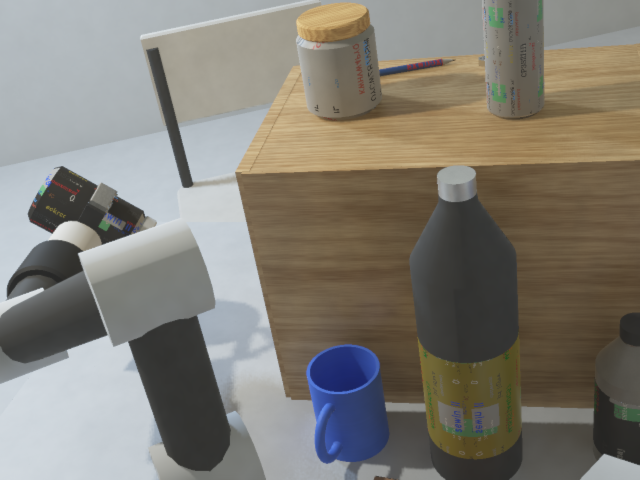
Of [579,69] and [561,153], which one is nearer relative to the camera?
[561,153]

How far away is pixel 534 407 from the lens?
0.891m

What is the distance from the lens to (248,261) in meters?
1.197

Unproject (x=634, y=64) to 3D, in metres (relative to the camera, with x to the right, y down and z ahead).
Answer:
(0.315, -0.176, 0.877)

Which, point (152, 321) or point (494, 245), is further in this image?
point (494, 245)

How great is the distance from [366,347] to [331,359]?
39mm

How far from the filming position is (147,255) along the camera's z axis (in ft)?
1.848

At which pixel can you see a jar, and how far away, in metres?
(338,61), 0.829 metres

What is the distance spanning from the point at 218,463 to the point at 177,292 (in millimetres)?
154

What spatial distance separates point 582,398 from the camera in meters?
0.874

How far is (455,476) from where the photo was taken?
32.14 inches

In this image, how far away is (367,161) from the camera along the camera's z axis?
0.788m

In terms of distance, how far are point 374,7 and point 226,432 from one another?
3.089 meters

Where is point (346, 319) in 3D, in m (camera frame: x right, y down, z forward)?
(0.026, 0.079, 0.876)

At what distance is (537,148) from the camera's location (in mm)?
762

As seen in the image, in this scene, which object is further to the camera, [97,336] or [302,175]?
[302,175]

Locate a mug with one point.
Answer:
(351, 410)

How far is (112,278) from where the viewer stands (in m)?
0.553

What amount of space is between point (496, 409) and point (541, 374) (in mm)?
122
